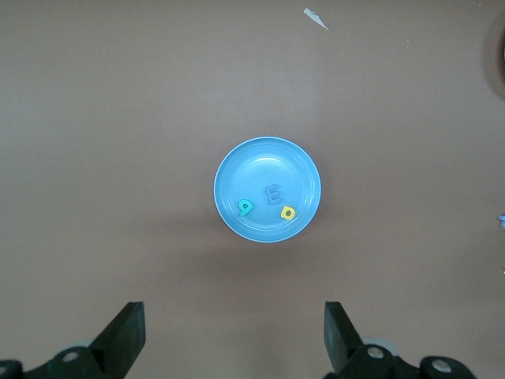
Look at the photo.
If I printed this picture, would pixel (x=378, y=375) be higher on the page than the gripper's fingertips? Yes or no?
no
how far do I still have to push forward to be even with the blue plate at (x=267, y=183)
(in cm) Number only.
42.1
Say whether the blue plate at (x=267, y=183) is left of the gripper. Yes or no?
no
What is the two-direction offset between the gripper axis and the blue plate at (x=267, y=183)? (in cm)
right 3.2, then up 4.3
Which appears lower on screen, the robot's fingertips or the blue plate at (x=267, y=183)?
the robot's fingertips
